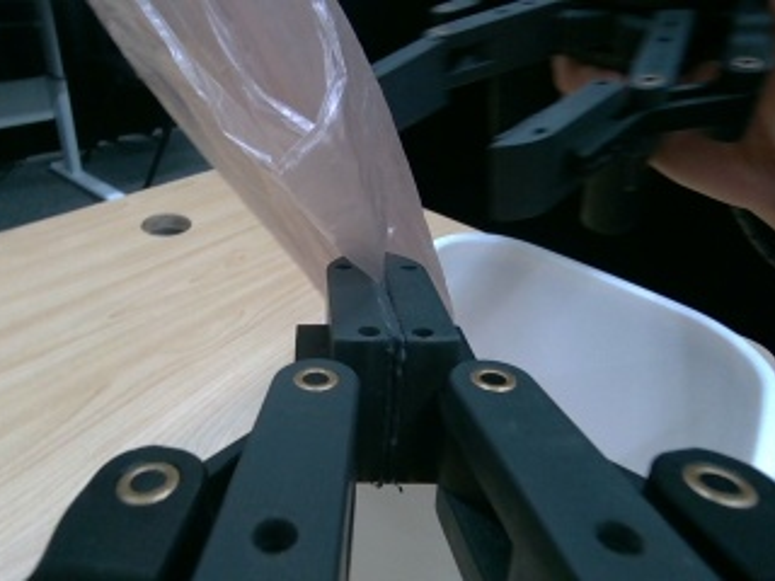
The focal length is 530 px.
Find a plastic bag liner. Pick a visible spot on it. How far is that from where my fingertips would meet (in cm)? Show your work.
Where the fingertips would meet: at (374, 325), depth ≈ 11.4 cm
Plastic bag liner: at (253, 66), depth ≈ 10.7 cm
Ahead = object depth − fingertip depth = 10.7 − 11.4 = -0.7 cm
Right of the fingertips ≈ -2.5 cm
Down from the fingertips ≈ -5.3 cm
Straight-line distance = √(ahead² + right² + down²) = √((-0.7)² + (-2.5)² + (-5.3)²) = 5.9 cm
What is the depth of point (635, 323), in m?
0.206
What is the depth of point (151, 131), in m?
2.506
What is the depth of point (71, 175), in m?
2.033
